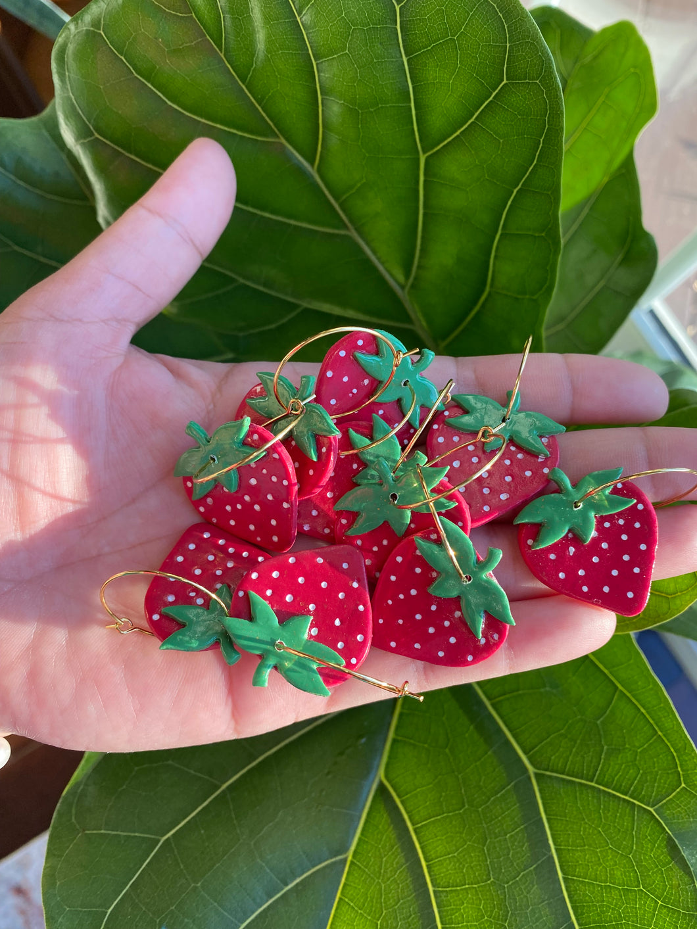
Q1. Between the red clay strawberry charm at (440, 602) and the polymer clay charm at (386, 494), how far is it in millimeters?
A1. The distance is about 24 mm.

Q2. From the camera, how far is the red clay strawberry charm at (440, 602) in millimeters?
A2. The red clay strawberry charm at (440, 602) sits about 201 mm away.

Q3. I want to know how far the polymer clay charm at (386, 494) is from the camera. Answer in millimeters.
A3. Roughly 206 mm.

